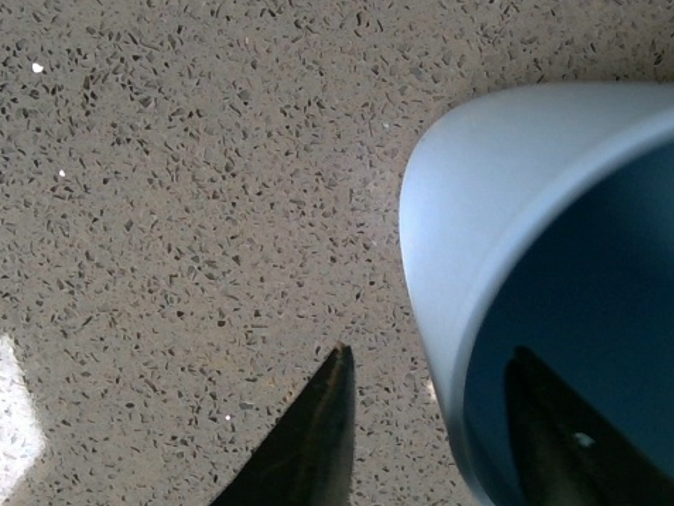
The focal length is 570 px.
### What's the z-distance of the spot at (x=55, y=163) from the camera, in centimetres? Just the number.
16.6

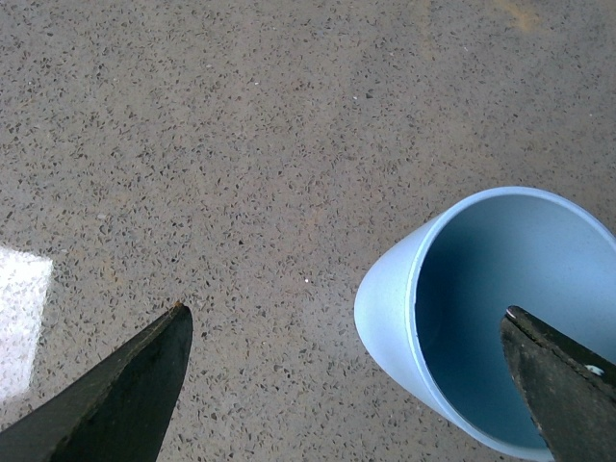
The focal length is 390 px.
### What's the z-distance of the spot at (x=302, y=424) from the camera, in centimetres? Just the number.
19.0

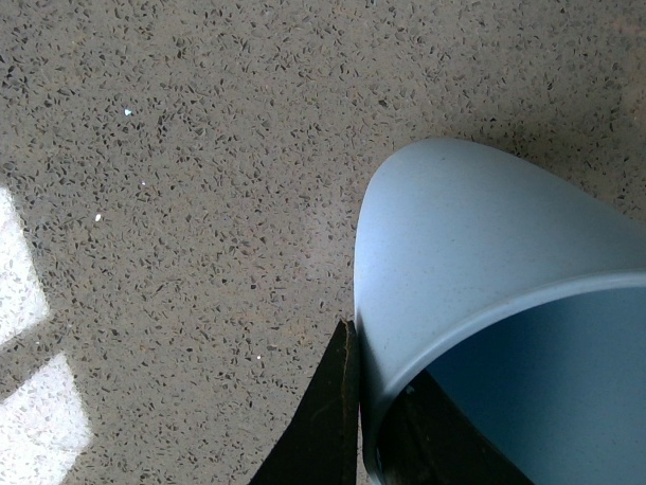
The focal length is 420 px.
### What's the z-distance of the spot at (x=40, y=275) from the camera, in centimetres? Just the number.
17.8

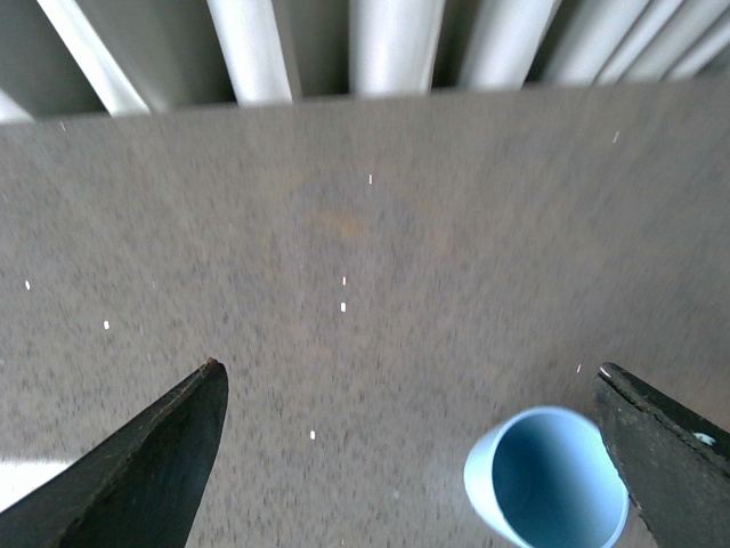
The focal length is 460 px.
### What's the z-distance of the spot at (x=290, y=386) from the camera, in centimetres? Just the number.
36.2

